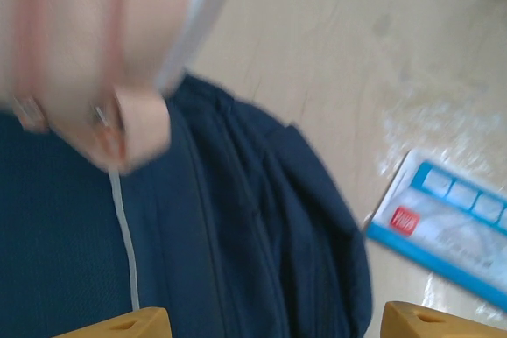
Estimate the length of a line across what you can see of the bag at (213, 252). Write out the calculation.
Physical size: about 20.9 cm
Edges: (40, 194), (371, 305)
Apparent size = sqrt((371 - 40)^2 + (305 - 194)^2) = 349 px
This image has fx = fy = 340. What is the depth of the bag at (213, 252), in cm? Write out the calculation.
Depth = focal length * physical size / apparent size = 340 * 20.9 / 349 = 20.4 cm
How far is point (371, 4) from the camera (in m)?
0.32
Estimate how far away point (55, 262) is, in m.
0.19
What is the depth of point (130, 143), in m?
0.16
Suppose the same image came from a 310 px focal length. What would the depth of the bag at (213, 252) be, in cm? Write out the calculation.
Depth = focal length * physical size / apparent size = 310 * 20.9 / 349 = 18.6 cm
